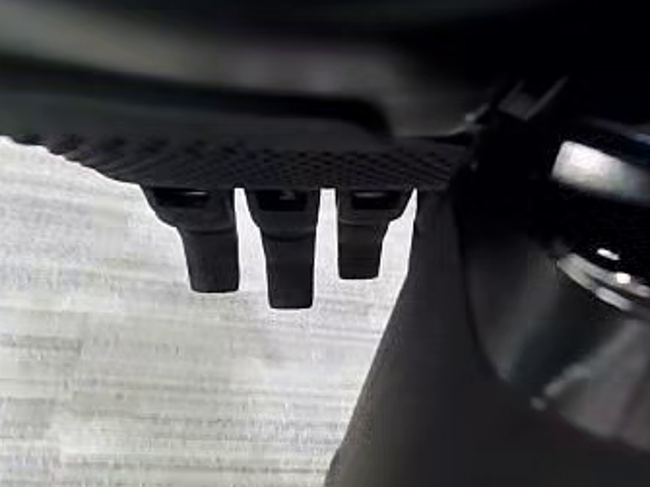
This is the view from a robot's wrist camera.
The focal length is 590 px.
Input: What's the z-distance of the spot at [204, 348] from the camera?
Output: Looks like 0.606 metres.
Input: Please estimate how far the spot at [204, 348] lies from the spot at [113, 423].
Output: Estimated: 0.106 metres.
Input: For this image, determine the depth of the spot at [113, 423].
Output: Its depth is about 0.569 metres.
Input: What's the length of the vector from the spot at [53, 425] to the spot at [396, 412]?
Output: About 0.554 metres apart.
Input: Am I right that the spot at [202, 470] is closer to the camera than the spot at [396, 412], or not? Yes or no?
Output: No
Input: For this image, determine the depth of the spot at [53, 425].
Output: I'd estimate 0.558 metres.
